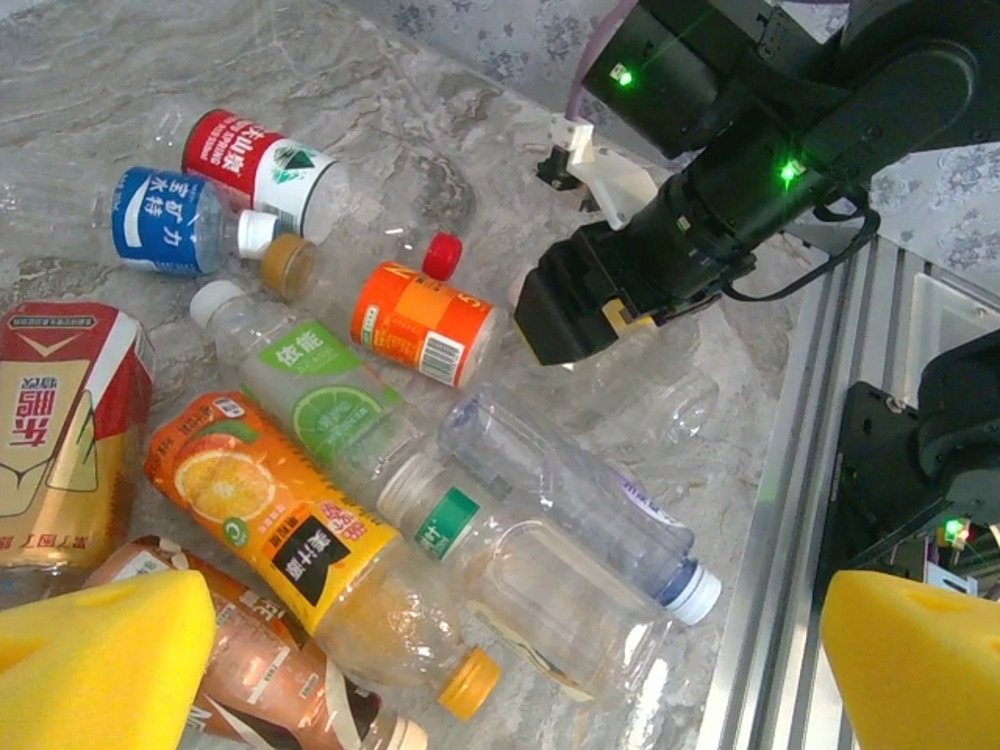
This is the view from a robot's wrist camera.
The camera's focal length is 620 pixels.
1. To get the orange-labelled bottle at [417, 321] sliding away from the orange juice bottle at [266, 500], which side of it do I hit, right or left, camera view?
Left
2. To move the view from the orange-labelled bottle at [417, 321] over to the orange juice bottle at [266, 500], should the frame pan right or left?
Left
